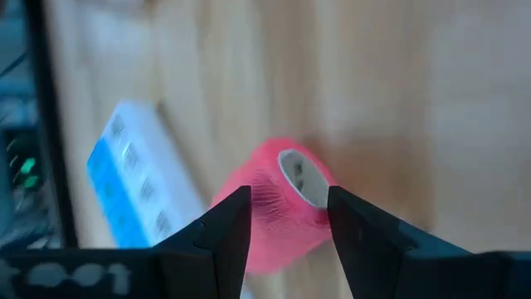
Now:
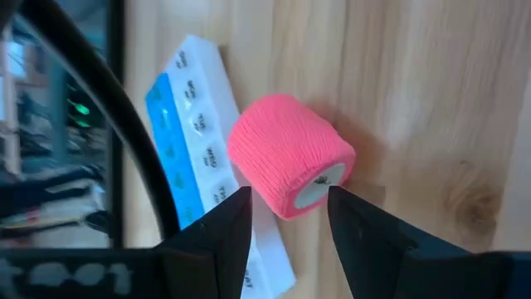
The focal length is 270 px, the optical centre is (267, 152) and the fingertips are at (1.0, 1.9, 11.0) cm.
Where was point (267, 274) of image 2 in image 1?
out of view
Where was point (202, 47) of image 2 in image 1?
[138, 110]
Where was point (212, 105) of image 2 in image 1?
[158, 170]
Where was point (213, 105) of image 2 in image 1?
[158, 170]
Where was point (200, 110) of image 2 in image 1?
[146, 175]
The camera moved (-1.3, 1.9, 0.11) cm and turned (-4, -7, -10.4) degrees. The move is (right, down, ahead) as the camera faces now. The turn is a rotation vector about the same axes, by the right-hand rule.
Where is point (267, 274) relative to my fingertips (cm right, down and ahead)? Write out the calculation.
In image 1: out of view, so can't triangulate
Depth by eye ≈ 15.9 cm
Right of the camera = (x - centre x) * depth / focal length = (267 - 267) * 15.9 / 270 = 0.0 cm
Down from the camera = (y - centre y) * depth / focal length = (274 - 152) * 15.9 / 270 = 7.2 cm
From the fingertips = (right, down, depth) - fingertips = (0.0, 7.2, 15.9) - (1.0, 1.9, 11.0) = (-1.0, 5.3, 4.9) cm
Between the fingers? no
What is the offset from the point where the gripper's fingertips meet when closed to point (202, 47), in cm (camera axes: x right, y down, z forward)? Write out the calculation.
In image 1: (138, 110)
Lens distortion: small
Corrected for the turn = (138, 110) rotated by (4, 7, 10.4) degrees = (186, 74)
Parallax in y = 74 - 47 = 27 px
Pixels from centre = 74 - 152 = -78 px
Depth = (focal length * move down - pixels from centre * move ahead) / parallax = (270 * 1.9 - (-78) * 0.11) / 27 = (513 - (-8.58)) / 27 = 521.58 / 27 = 19.3 cm
Right of the camera = (x - centre x) * depth / focal length = (202 - 267) * 19.3 / 270 = -4.6 cm
Down from the camera = (y - centre y) * depth / focal length = (47 - 152) * 19.3 / 270 = -7.5 cm
From the fingertips = (right, down, depth) - fingertips = (-4.6, -7.5, 19.3) - (1.0, 1.9, 11.0) = (-5.6, -9.4, 8.3) cm
Between the fingers? no
